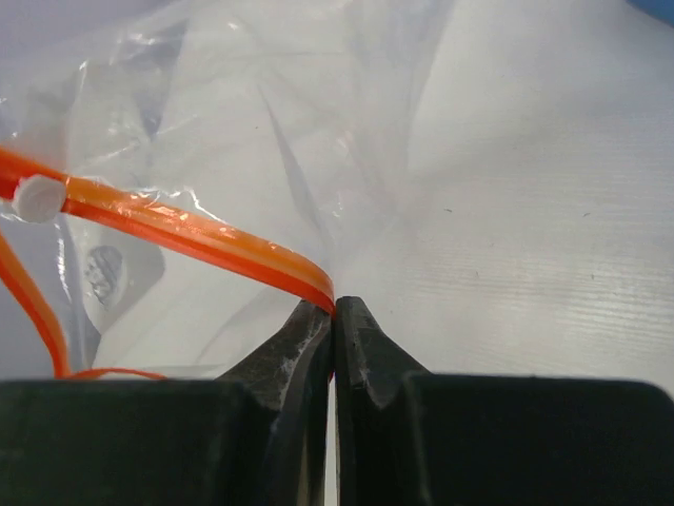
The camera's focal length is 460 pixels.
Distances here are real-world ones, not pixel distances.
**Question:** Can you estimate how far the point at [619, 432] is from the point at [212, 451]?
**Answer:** about 3.0 centimetres

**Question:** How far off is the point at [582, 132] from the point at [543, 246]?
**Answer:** about 9.3 centimetres

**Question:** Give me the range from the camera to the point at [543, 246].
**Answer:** about 34.3 centimetres

